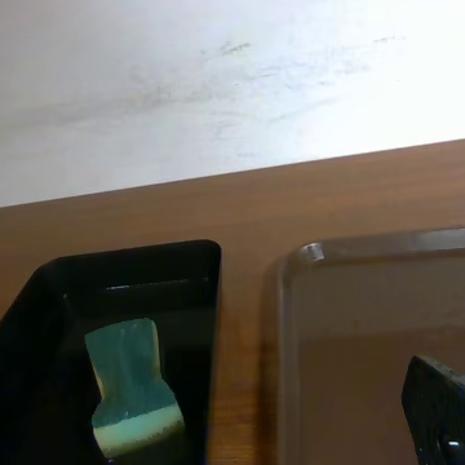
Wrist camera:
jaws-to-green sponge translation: 4 centimetres to the left, 14 centimetres down, 11 centimetres forward
